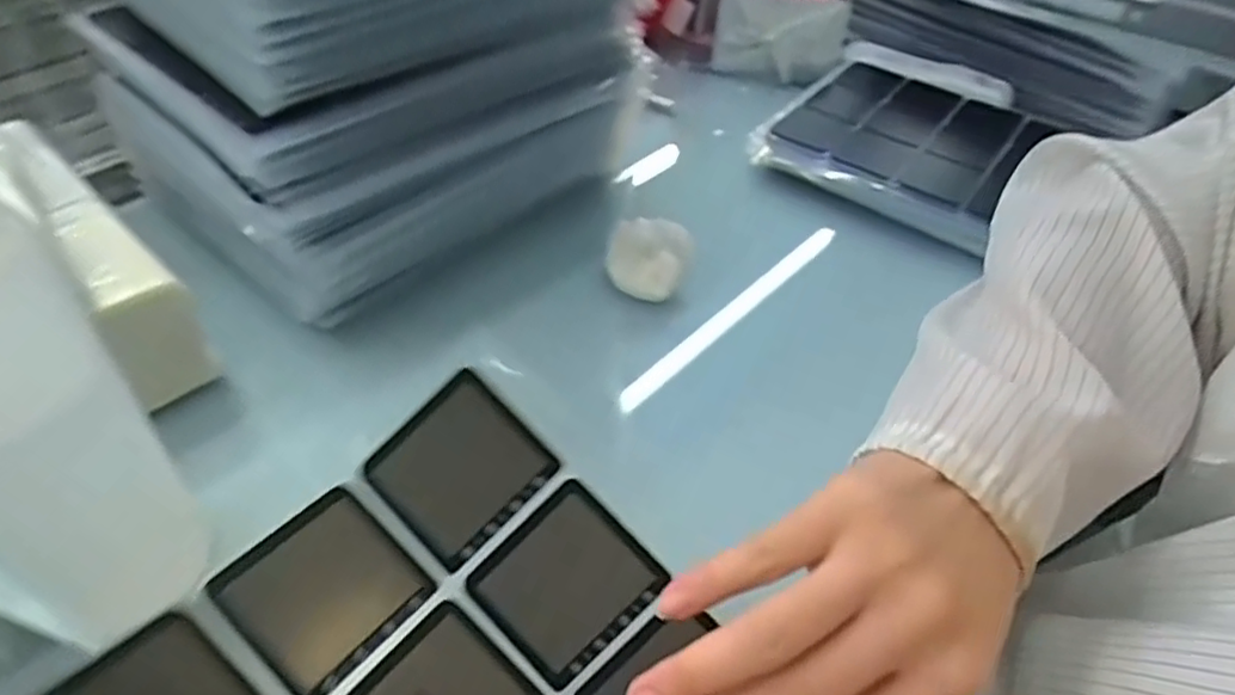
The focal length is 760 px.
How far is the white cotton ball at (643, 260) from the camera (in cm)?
48.3
